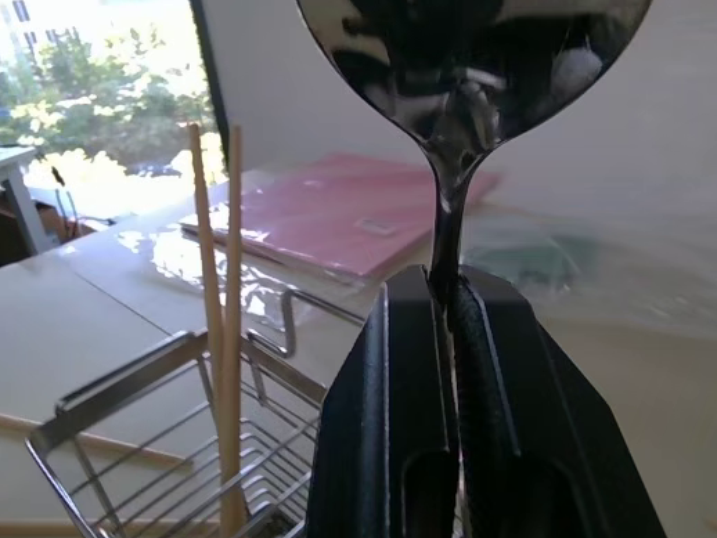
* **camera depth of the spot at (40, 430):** 8 inches
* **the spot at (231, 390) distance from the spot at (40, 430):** 3 inches
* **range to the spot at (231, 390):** 10 inches
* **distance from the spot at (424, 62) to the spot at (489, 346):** 2 inches
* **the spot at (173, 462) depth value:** 14 inches
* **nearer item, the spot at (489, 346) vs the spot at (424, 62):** the spot at (489, 346)
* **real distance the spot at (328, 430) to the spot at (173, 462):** 13 inches
